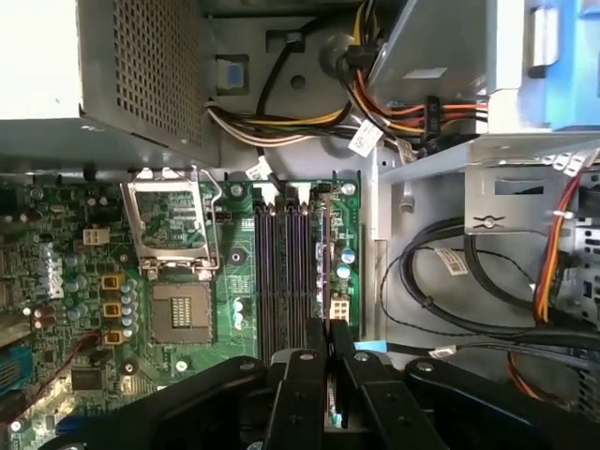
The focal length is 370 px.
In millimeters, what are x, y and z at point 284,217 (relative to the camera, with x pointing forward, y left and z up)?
(234, 10, 7)

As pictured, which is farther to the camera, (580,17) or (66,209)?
(66,209)

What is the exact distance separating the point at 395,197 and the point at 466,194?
59 millimetres

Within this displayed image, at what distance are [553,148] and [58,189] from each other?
0.881ft

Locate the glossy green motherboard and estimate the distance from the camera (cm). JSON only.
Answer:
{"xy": [178, 281], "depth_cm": 24.2}

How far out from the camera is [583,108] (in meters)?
0.082

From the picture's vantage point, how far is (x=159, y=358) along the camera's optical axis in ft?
0.813

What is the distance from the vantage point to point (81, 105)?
0.096 metres

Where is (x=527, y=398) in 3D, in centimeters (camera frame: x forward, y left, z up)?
(9.0, -5.5, -4.2)

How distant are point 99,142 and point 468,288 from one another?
0.773 feet

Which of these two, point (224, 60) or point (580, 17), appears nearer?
point (580, 17)

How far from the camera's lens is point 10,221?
23.4 centimetres

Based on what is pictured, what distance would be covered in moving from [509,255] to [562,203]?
71mm

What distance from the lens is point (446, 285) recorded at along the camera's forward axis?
255 mm

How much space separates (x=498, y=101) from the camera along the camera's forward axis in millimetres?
91

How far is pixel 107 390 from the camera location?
0.250 m

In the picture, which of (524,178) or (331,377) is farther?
(524,178)

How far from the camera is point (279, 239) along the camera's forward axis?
0.235 metres
